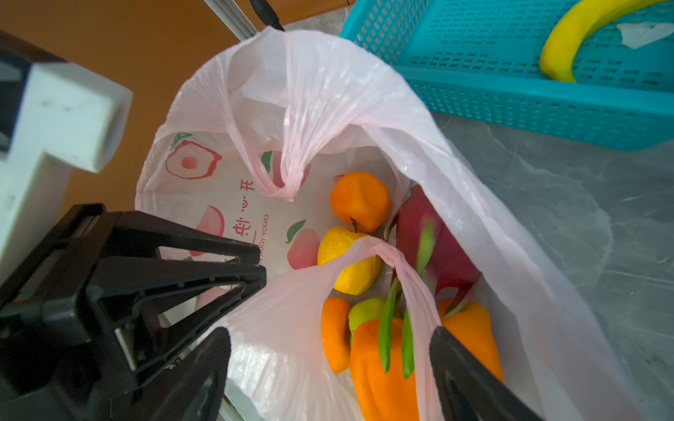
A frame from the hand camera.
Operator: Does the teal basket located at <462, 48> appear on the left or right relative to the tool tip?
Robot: right
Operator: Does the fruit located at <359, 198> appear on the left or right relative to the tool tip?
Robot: right
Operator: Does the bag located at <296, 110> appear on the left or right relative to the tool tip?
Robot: left
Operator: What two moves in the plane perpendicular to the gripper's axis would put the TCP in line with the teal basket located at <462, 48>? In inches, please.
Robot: right: 7 in, then up: 5 in
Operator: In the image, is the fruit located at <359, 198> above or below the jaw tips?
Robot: above
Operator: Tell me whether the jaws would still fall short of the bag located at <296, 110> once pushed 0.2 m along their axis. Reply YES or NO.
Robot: NO
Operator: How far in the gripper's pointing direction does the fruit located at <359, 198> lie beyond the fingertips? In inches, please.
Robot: 7 in
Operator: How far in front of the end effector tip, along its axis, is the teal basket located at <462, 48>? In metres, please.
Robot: 0.32 m
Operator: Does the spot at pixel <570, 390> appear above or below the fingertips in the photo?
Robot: below
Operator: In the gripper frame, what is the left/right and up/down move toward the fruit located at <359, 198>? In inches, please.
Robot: right: 1 in, then down: 1 in
